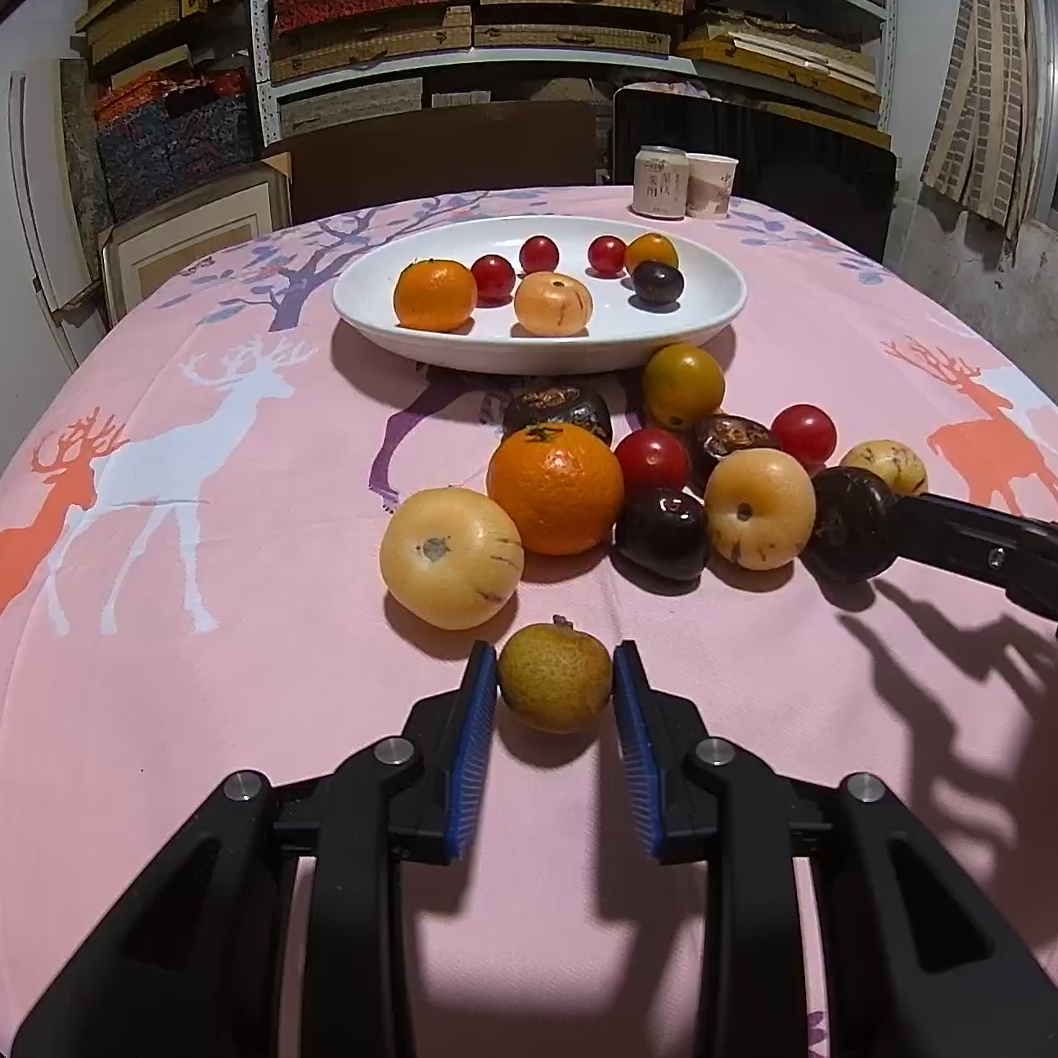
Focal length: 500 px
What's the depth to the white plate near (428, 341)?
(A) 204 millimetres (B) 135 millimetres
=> (A) 204 millimetres
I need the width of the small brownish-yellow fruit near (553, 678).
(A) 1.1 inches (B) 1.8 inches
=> (A) 1.1 inches
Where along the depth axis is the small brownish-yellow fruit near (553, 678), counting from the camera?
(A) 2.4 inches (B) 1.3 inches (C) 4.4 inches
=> (C) 4.4 inches
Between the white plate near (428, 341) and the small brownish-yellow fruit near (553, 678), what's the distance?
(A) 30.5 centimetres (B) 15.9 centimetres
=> (B) 15.9 centimetres
